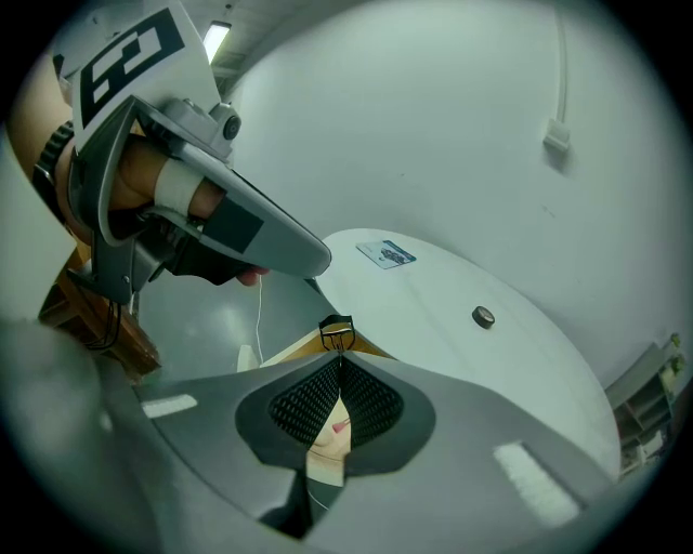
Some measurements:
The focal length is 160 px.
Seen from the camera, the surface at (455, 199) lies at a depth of 51.9 cm.
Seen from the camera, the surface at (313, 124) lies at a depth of 80.6 cm.
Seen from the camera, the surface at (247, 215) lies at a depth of 6.5 cm.
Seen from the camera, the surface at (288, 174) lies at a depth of 109.9 cm.
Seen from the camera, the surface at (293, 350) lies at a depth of 29.2 cm.
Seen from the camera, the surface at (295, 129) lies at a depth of 91.1 cm.
